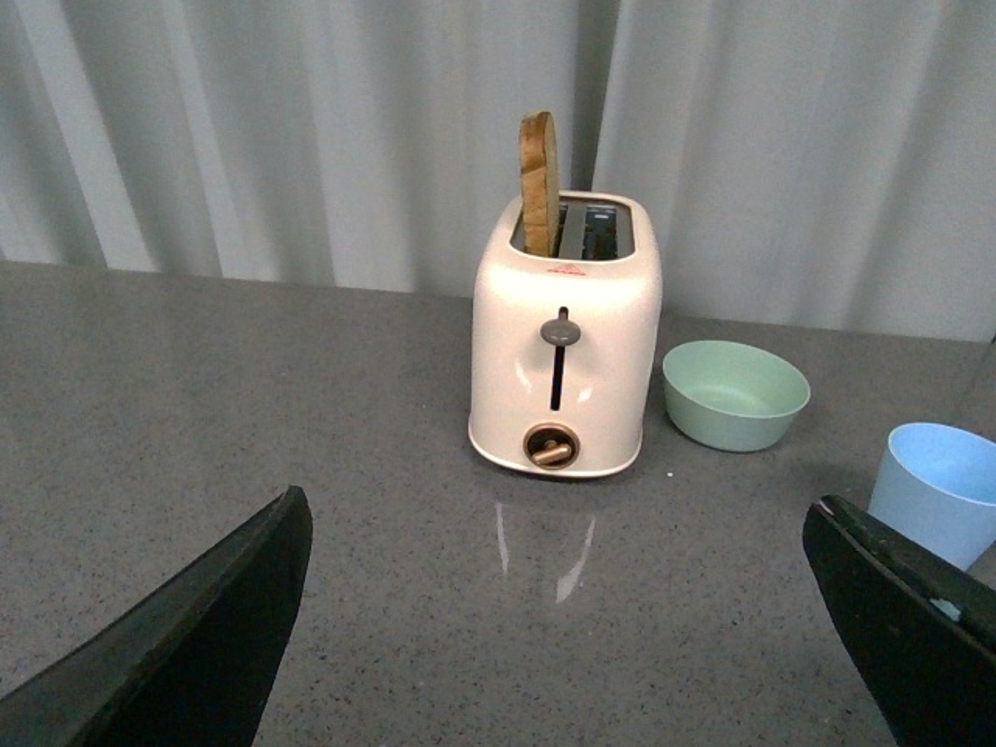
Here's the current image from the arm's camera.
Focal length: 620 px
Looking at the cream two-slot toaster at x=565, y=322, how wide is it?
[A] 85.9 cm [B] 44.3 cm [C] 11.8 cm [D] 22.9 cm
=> C
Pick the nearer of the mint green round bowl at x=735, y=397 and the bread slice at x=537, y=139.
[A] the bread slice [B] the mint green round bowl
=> A
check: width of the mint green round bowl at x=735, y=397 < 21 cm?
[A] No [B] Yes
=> B
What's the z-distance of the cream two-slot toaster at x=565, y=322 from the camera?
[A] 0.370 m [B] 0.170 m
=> A
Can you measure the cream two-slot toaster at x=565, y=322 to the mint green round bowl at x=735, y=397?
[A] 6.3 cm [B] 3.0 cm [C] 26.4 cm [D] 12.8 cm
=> C
